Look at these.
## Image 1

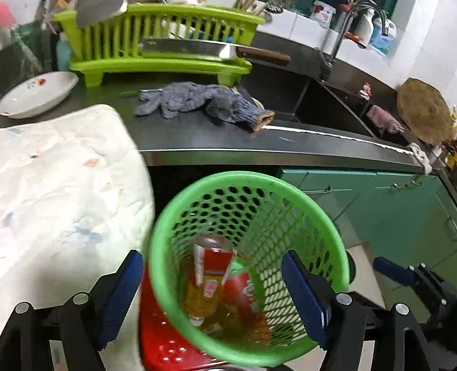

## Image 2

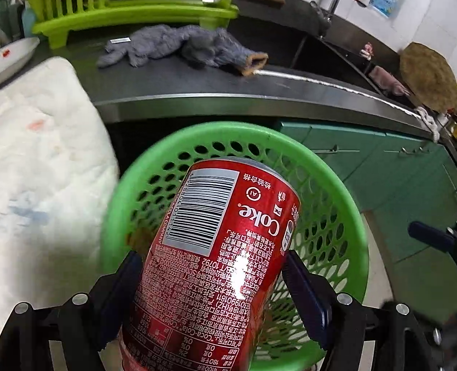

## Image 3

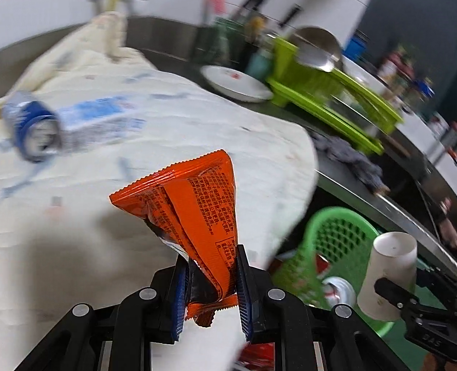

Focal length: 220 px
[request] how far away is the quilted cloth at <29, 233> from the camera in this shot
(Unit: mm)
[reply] 148 mm.
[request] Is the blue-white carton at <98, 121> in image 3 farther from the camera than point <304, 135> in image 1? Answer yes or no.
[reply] No.
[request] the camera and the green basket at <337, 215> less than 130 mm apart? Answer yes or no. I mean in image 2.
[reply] No.
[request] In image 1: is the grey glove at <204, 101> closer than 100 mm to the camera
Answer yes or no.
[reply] No.
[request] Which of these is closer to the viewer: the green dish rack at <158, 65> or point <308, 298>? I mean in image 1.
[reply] Point <308, 298>.
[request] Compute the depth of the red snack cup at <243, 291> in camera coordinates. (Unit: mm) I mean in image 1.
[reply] 390 mm.
